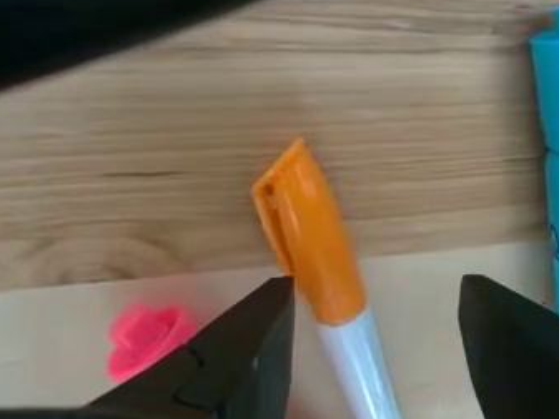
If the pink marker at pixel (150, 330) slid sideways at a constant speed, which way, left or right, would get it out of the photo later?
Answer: right
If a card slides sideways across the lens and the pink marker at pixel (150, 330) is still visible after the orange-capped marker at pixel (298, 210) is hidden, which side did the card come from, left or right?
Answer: right
